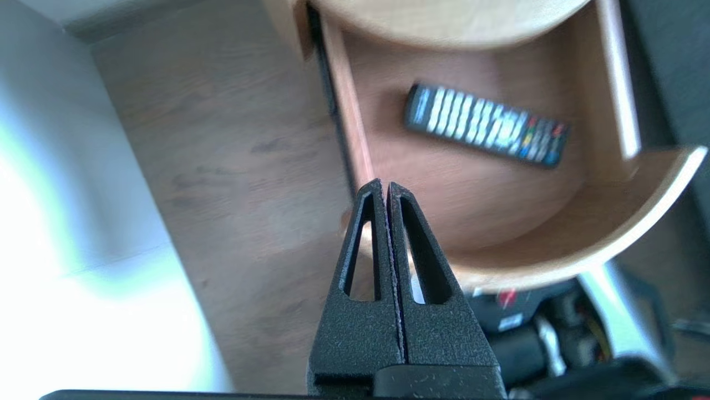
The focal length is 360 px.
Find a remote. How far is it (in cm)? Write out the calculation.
Position in the image: (485, 124)
Endpoints: (408, 102), (564, 147)
Span in the image = √((564 − 408)² + (147 − 102)²) = 162 px
Real span ≈ 18.3 cm
Depth = focal length × real span ÷ span in the image = 360 × 18.3 ÷ 162 = 40.7 cm
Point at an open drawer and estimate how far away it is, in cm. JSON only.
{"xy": [582, 245], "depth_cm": 33.6}
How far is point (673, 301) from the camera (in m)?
0.908
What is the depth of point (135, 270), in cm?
72.2
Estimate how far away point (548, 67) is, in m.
0.403
